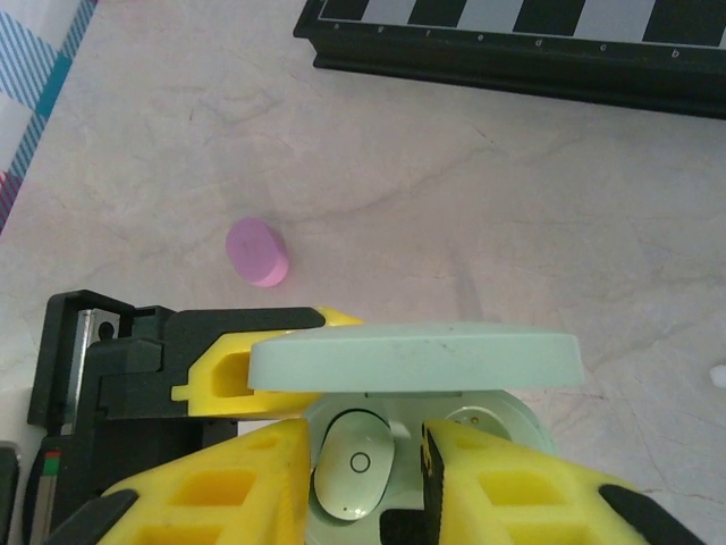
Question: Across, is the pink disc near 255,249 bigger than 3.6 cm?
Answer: Yes.

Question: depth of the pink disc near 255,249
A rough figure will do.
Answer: 35 cm.

